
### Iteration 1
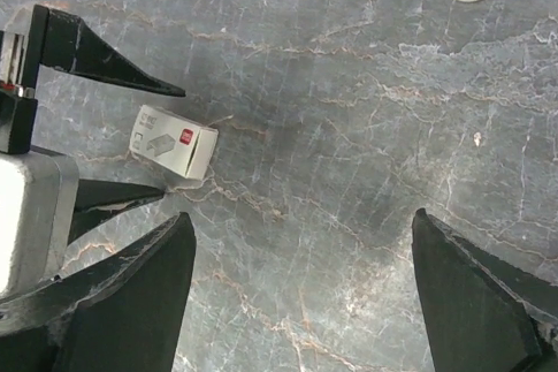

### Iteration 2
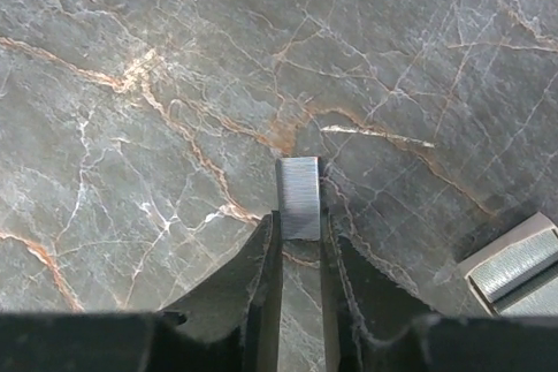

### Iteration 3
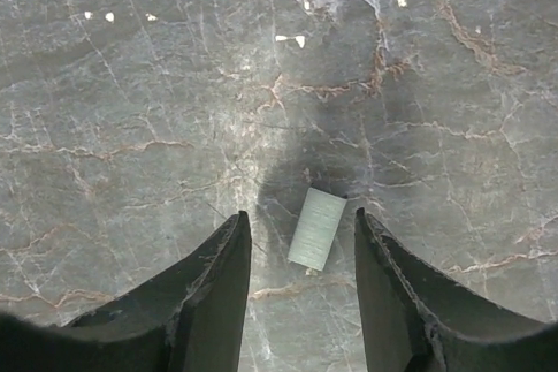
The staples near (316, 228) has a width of 13 millimetres.
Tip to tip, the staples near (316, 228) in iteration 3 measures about 25 millimetres.
